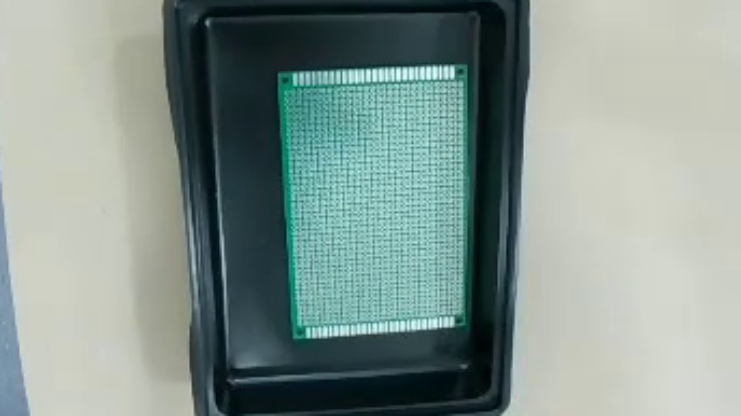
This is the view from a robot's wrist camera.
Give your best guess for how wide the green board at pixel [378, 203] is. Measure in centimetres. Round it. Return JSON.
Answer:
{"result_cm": 8}
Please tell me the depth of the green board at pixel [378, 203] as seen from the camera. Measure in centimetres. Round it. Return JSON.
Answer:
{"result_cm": 33}
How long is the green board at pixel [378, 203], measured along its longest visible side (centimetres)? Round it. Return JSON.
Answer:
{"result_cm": 12}
